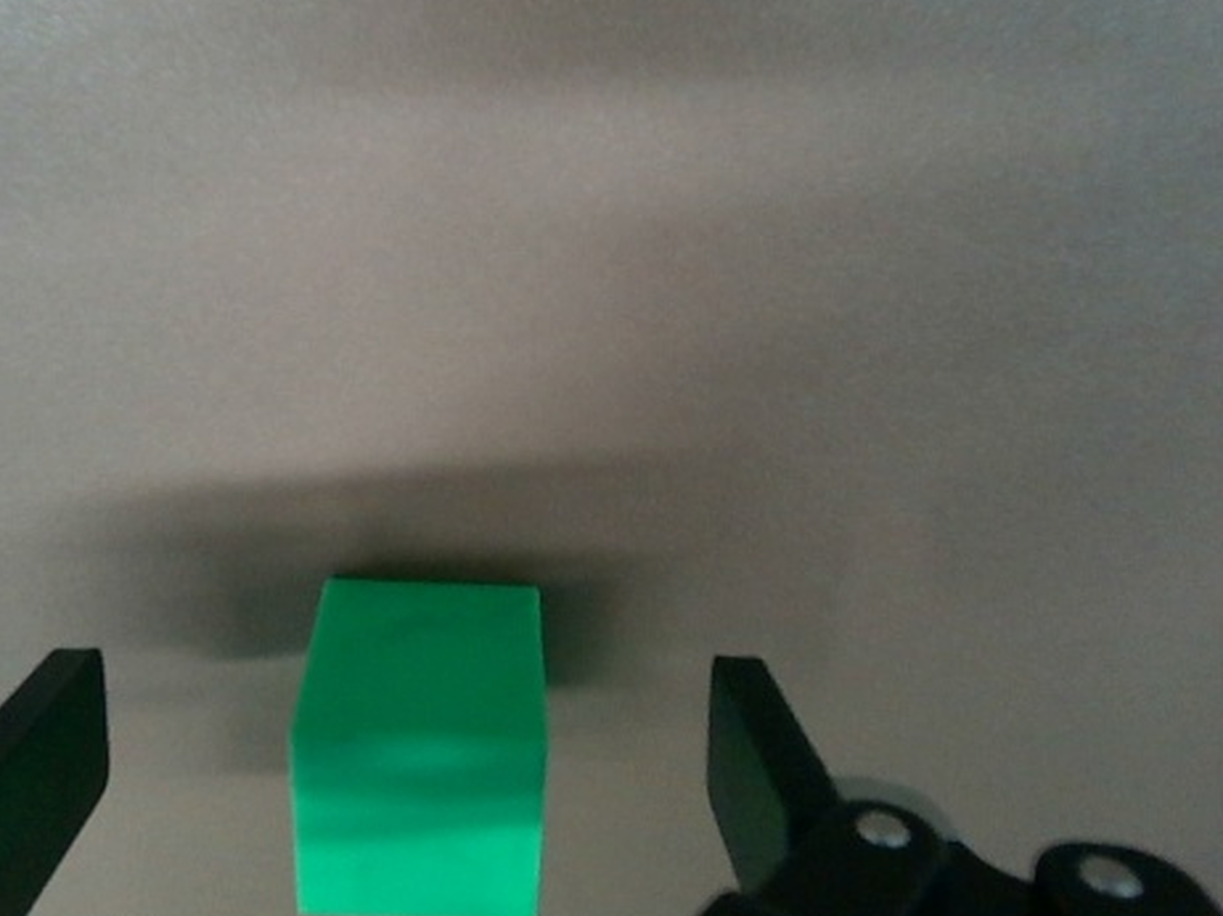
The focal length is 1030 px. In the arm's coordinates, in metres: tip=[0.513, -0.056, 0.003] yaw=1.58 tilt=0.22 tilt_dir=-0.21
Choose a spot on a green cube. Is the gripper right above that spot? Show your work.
Green cube: at (422, 787)
Spot straight below the gripper: (409, 719)
Error right in the image: about 0.005 m
Error up in the image: about 0.011 m (as if seen from straight overhead; perspective puts the point's pixel below the landing spot)
Image right, in the arm's axes = (cos(yaw), sin(yaw)) = (cos(1.58), sin(1.58)) = (-0.009, 1.000)
Image up, in the arm's axes = (-sin(yaw), cos(yaw)) = (-1.000, -0.009)
Move = error right * image right + error up * image up = 0.005 * (-0.009, 1.000) + 0.011 * (-1.000, -0.009) = (-0.011, 0.005) m
Target = tip + move = (0.513, -0.056) + (-0.011, 0.005) = (0.502, -0.051) m
Length of the move = sqrt((-0.011)^2 + 0.005^2) = 0.012 m
Lined up (within 0.02 m)? 0.012 < 0.02, so yes
